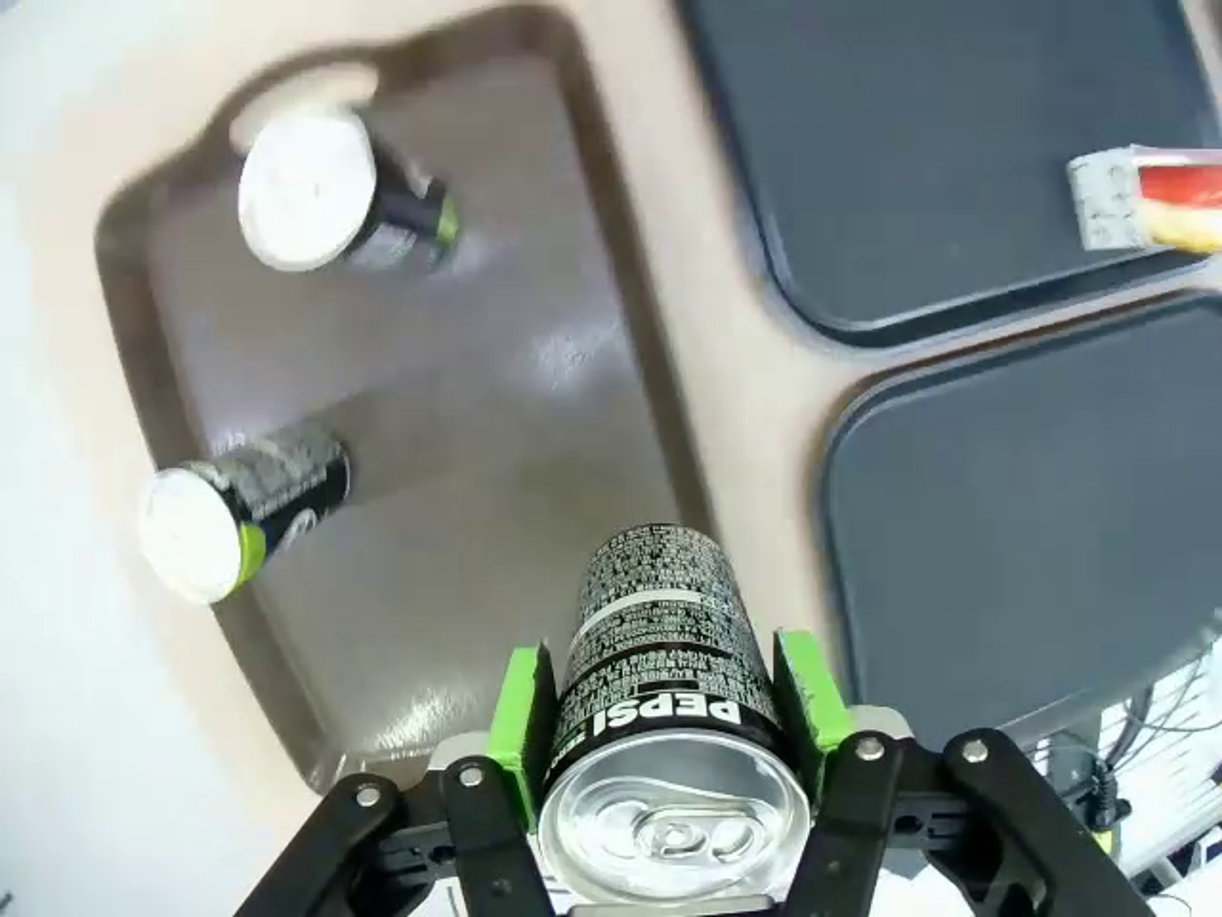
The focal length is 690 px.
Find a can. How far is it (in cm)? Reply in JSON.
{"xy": [673, 793], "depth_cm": 11.2}
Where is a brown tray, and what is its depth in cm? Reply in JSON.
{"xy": [499, 396], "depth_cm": 33.5}
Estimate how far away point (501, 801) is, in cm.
9.8
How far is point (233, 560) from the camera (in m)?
0.236
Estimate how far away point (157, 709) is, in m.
0.403
